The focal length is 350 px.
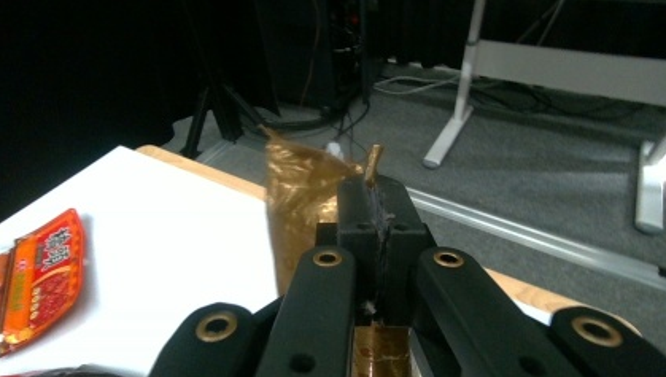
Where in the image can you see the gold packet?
[304, 196]

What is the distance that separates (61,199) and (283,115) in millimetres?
1313

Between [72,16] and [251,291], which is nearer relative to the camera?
[251,291]

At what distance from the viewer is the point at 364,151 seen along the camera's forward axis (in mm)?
1598

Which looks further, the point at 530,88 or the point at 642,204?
the point at 530,88

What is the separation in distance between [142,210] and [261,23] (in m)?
1.093

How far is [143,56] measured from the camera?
132.2 centimetres

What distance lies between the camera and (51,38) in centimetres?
103.1

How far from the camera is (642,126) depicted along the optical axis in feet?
5.098

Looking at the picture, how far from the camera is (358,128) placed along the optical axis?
5.686 ft

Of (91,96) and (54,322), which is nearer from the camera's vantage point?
(54,322)

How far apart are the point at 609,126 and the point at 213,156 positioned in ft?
6.072

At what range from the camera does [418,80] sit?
200.2 cm

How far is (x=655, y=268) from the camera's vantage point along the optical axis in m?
1.069

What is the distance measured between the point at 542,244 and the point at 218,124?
57.84 inches

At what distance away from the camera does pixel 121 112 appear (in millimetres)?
1303

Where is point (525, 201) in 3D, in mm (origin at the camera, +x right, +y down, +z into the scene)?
(728, 48, 1301)

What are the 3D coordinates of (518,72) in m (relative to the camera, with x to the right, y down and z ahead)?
(0.764, -0.477, 1.412)
